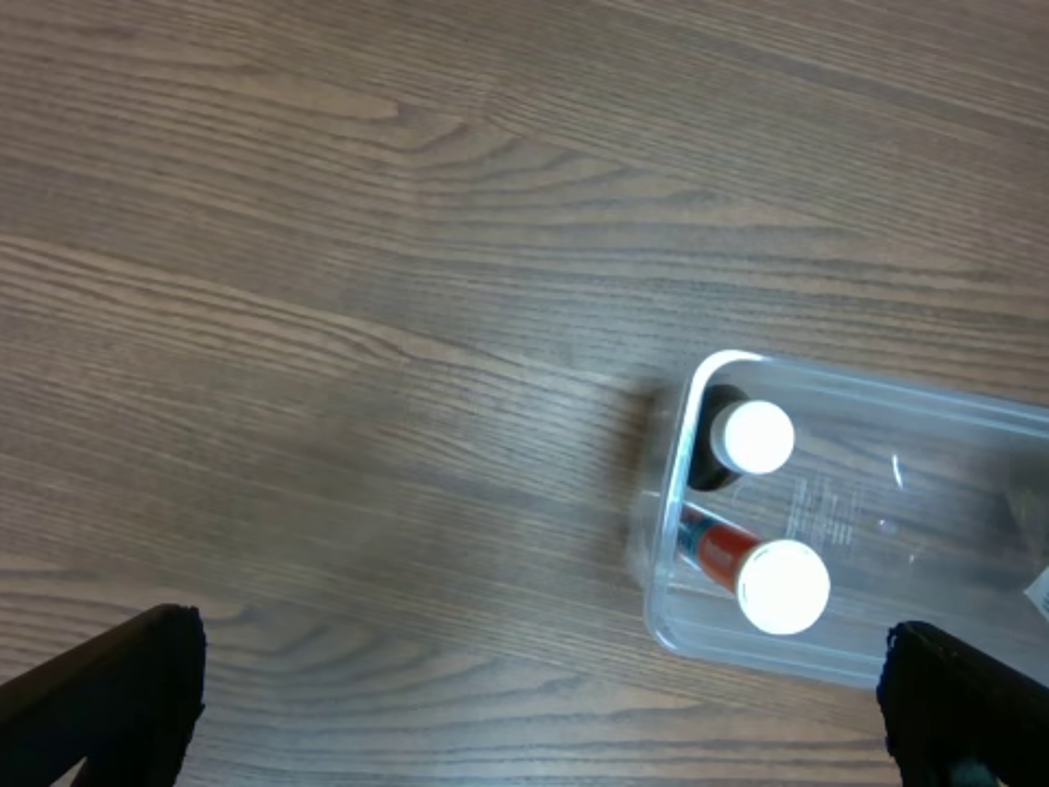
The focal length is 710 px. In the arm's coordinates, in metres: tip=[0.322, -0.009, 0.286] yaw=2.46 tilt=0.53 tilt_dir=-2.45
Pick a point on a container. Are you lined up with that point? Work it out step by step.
Container: at (938, 488)
Where the gripper would land: (474, 491)
Offset right in the picture ≈ 0.272 m
Offset up in the picture ≈ 0.003 m
Picture right, in the arm's axes = (cos(yaw), sin(yaw)) = (cos(2.46), sin(2.46)) = (-0.777, 0.630)
Picture up, in the arm's axes = (-sin(yaw), cos(yaw)) = (-0.630, -0.777)
Move = offset right × picture right + offset up × picture up = 0.272 × (-0.777, 0.630) + 0.003 × (-0.630, -0.777) = (-0.213, 0.169) m
Goal = tip + move = (0.322, -0.009) + (-0.213, 0.169) = (0.109, 0.160) m
Distance to move = √((-0.213)² + 0.169²) = 0.272 m
Lined up (within 0.02 m)? 0.272 ≥ 0.02, so no
